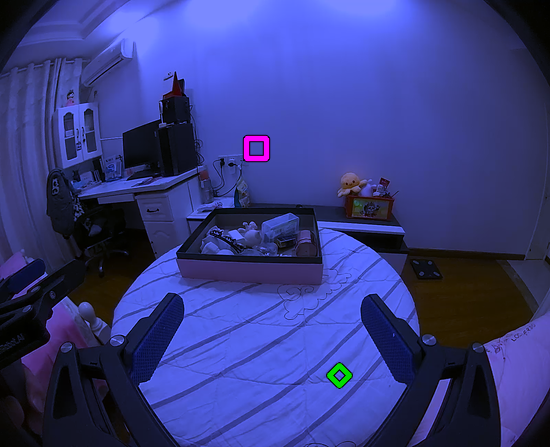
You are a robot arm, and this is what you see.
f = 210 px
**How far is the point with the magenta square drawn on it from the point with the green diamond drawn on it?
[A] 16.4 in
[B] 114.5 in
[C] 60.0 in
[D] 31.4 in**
C

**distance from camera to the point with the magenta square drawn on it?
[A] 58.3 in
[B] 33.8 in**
A

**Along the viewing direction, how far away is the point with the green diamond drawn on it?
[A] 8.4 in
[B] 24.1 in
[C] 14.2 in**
A

